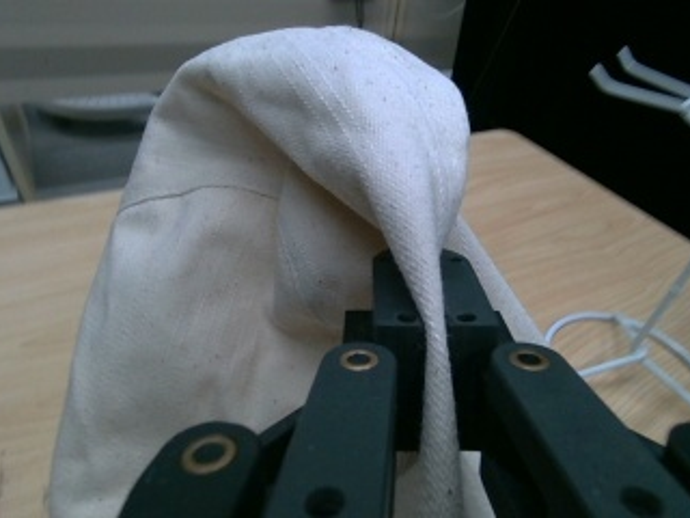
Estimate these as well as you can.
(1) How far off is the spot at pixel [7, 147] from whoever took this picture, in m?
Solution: 1.316 meters
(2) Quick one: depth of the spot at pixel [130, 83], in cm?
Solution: 134.6 centimeters
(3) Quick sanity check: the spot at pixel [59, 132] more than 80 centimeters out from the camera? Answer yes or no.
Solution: yes
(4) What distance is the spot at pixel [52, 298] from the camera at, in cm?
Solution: 36.2 centimeters
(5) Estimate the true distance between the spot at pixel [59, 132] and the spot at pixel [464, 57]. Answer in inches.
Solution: 59.7 inches
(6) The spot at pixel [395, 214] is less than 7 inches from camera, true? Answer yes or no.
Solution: yes
